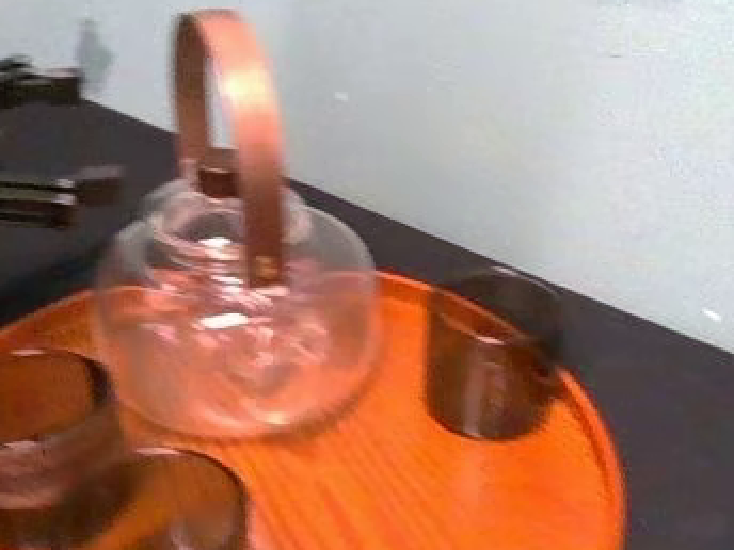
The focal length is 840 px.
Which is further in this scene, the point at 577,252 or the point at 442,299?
the point at 577,252

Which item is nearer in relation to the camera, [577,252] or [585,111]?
[585,111]

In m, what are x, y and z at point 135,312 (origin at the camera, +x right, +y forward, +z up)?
(-0.105, 0.376, -0.017)

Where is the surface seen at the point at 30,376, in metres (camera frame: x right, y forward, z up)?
(-0.147, 0.360, -0.044)

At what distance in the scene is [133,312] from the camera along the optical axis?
376mm

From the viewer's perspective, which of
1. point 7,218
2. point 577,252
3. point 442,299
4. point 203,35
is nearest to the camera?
point 203,35

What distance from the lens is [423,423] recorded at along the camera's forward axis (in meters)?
0.408

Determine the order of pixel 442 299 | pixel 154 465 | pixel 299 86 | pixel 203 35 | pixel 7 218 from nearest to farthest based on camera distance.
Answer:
pixel 154 465, pixel 203 35, pixel 7 218, pixel 442 299, pixel 299 86

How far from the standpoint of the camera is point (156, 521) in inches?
12.39

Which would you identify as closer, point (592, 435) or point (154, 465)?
point (154, 465)

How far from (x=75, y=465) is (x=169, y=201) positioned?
0.142m

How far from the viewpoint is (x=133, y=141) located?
2.530 feet

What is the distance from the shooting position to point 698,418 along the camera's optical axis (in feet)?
1.380

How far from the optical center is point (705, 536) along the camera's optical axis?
1.147ft

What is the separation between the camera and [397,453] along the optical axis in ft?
1.273

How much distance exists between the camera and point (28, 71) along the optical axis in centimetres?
43.3

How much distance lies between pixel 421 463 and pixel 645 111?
23.6cm

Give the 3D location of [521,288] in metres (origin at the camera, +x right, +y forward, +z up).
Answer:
(0.076, 0.418, -0.007)

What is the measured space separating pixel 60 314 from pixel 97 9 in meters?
0.447

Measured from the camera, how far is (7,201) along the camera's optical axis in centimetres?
37.2

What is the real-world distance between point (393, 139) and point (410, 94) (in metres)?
0.037

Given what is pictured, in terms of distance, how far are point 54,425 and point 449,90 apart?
0.332 meters

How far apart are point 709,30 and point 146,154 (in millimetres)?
477
